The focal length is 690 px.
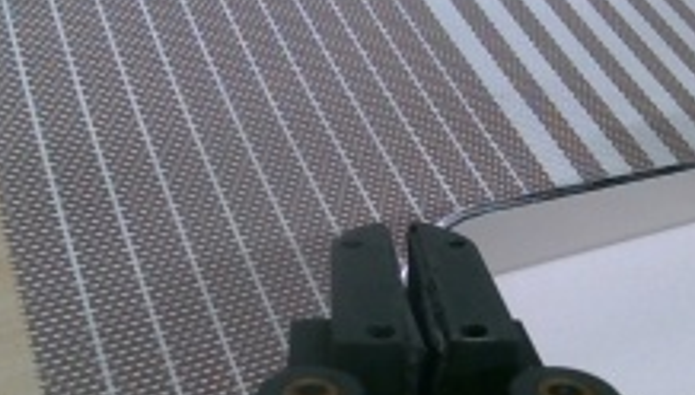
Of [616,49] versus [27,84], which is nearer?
[27,84]

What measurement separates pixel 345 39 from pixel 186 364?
4.96 inches

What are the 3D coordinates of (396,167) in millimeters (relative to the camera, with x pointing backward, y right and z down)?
(-200, 14, -8)

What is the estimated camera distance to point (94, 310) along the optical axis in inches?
5.79

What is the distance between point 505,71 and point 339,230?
0.329ft

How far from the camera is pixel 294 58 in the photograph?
21.7 centimetres

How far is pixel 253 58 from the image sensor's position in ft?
0.69

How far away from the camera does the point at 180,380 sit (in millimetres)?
143

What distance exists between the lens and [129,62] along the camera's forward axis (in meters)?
0.20

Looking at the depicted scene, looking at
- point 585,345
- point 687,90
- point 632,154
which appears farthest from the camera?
point 687,90

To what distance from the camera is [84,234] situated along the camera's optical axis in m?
0.16

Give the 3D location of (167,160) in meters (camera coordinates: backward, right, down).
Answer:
(-0.178, -0.046, -0.009)

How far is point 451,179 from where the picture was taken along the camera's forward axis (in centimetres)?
20.3

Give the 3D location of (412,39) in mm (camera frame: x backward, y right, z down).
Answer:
(-240, 22, -53)

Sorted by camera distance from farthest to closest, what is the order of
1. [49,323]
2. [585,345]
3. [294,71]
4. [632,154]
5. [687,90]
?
[687,90]
[632,154]
[294,71]
[585,345]
[49,323]

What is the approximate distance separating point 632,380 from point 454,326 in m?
0.10

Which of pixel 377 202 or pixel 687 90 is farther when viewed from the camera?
pixel 687 90

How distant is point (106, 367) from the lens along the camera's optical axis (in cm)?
14.0

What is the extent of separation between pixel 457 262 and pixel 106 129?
0.12 metres

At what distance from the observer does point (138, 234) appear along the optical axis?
162mm

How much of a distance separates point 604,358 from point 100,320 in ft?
0.38

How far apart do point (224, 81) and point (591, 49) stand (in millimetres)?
146
